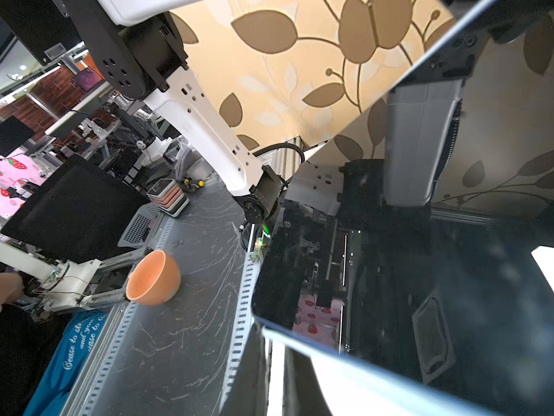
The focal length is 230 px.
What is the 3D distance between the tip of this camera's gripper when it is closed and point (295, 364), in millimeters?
24

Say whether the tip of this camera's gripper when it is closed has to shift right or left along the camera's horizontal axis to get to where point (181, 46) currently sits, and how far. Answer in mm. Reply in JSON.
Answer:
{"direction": "left", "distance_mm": 114}

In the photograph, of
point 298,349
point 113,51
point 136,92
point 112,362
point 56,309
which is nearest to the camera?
point 298,349

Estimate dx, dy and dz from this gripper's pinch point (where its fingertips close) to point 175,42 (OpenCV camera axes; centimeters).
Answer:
(-11.9, -23.1, 17.1)

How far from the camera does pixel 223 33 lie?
0.521m

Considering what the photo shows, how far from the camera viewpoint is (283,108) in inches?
25.37

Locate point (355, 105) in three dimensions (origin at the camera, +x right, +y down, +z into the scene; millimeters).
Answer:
(209, -258, 625)

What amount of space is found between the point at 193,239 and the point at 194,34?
1.581ft

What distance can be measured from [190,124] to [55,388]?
818 mm

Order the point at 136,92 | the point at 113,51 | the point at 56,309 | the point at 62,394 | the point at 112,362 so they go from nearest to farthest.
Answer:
the point at 113,51, the point at 136,92, the point at 112,362, the point at 62,394, the point at 56,309

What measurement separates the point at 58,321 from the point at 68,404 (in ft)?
1.182

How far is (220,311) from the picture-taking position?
472 millimetres

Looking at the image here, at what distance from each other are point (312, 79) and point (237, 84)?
0.644 feet

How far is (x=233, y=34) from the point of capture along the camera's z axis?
521mm

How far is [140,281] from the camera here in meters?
0.584

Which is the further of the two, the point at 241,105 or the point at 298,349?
the point at 241,105

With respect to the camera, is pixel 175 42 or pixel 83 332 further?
pixel 83 332

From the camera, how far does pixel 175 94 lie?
0.902 feet

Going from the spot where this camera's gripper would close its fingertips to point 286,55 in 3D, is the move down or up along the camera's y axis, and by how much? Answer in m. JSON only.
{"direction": "up", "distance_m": 0.386}

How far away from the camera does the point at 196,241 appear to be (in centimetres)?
65.0

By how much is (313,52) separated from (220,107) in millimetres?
280

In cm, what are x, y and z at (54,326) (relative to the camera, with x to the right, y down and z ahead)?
(-75.1, 37.0, 76.9)

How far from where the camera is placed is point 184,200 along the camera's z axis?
2.537 ft

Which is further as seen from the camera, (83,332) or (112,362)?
(83,332)

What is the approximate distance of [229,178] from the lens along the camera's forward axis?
36.7 centimetres

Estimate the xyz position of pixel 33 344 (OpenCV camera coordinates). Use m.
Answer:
(-0.753, 0.390, 0.704)

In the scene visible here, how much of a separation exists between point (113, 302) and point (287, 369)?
2.585ft
